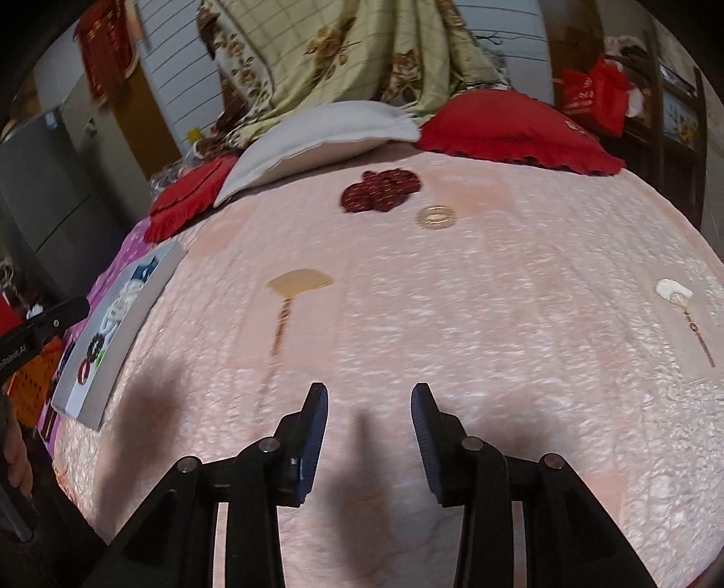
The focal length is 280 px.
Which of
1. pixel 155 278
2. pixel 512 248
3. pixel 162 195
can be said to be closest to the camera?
pixel 512 248

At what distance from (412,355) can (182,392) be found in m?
0.20

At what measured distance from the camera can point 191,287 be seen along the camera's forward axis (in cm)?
32.4

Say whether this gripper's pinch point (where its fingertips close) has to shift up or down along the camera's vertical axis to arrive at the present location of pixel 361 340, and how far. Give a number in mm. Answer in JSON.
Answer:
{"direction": "up", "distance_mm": 22}

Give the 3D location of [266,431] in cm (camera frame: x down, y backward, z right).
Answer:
(7.5, -16.9, -6.6)

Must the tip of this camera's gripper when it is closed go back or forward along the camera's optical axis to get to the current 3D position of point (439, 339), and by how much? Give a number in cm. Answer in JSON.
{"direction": "forward", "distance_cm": 5.5}

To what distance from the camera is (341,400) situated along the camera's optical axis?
173mm

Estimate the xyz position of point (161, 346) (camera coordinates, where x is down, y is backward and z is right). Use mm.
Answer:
(31, -261, -236)

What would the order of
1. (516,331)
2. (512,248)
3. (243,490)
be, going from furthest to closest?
(512,248)
(516,331)
(243,490)

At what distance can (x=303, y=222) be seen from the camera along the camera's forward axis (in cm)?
34.6

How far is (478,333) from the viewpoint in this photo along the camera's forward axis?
17.8 cm

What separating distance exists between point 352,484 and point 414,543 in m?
0.05

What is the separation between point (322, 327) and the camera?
8.58 inches

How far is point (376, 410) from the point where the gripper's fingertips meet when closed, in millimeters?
39

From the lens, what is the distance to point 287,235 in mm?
332

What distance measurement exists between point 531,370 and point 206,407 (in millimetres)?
240

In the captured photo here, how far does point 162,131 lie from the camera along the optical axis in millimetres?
886

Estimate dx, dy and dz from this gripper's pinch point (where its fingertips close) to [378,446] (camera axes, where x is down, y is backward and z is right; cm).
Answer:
(3.6, -1.8, 0.7)

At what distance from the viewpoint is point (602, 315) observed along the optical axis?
0.505 ft

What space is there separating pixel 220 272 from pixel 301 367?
8.41 inches

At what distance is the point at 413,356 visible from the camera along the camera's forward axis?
181 mm

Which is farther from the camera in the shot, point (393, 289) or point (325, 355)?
point (393, 289)

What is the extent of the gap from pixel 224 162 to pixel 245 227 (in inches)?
12.37

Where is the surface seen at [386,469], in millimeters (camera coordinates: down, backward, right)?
(82, -138, 12)

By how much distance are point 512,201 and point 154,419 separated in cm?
44.1

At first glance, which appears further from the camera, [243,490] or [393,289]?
[393,289]

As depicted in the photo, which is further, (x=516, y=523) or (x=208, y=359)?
(x=208, y=359)
